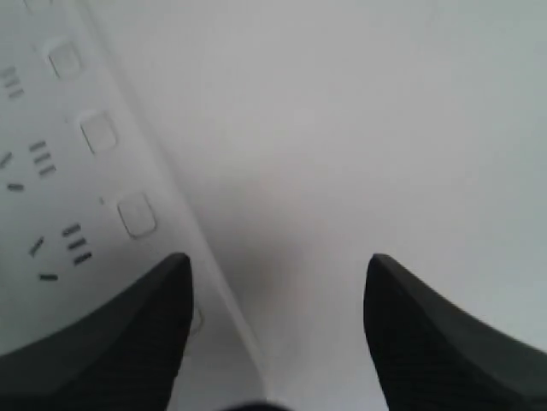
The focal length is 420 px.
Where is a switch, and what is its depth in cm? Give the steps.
Location: (138, 215)
Edge pixels: (128, 197), (147, 235)
Span in the image = sqrt((147 - 128)^2 + (235 - 197)^2) = 42 px
Real span ≈ 1.7 cm
Depth = focal length * real span / span in the image = 420 * 1.7 / 42 = 17.0 cm
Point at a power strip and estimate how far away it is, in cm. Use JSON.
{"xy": [60, 197], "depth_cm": 16.7}
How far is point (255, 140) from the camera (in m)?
0.198
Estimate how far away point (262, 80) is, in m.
0.207
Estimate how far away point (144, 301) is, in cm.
8.7
